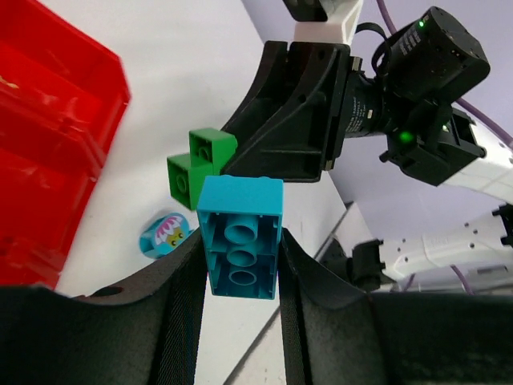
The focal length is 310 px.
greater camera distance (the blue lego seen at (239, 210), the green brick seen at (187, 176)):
The green brick.
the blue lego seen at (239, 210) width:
30 mm.
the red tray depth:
378 mm.
